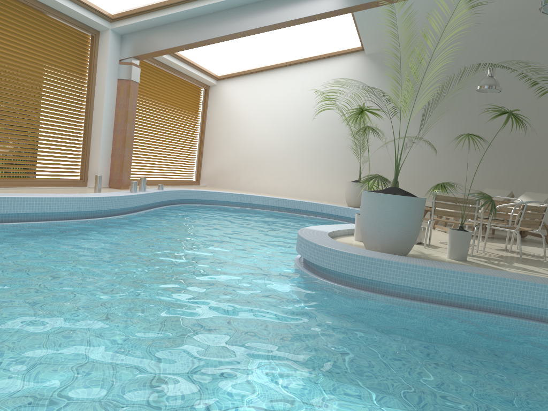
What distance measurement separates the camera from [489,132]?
12294 millimetres

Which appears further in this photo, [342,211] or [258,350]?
[342,211]

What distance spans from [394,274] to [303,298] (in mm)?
904

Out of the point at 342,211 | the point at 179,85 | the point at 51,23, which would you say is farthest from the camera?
the point at 179,85

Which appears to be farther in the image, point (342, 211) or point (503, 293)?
point (342, 211)

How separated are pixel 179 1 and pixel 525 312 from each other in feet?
24.6

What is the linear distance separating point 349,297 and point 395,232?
3.21 feet

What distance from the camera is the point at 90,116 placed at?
919cm

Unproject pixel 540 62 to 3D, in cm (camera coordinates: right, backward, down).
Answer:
(668, -1191, -358)

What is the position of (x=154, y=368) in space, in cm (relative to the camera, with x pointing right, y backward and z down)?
(-58, -231, 79)

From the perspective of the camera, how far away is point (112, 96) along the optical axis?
941 centimetres

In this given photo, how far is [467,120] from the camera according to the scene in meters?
12.4

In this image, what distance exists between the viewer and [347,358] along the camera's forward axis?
271cm

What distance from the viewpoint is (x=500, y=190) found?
1025 cm

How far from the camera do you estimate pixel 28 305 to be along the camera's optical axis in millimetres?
2995

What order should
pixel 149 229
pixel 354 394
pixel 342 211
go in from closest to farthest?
pixel 354 394 → pixel 149 229 → pixel 342 211

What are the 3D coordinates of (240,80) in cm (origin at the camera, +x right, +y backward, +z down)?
(-99, -1402, -371)

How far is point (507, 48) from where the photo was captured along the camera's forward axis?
12097mm

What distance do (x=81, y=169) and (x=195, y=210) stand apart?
2327 millimetres

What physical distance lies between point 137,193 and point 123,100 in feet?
7.82

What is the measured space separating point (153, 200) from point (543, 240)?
6.41 metres

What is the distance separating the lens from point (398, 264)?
13.8ft

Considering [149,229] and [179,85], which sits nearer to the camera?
[149,229]
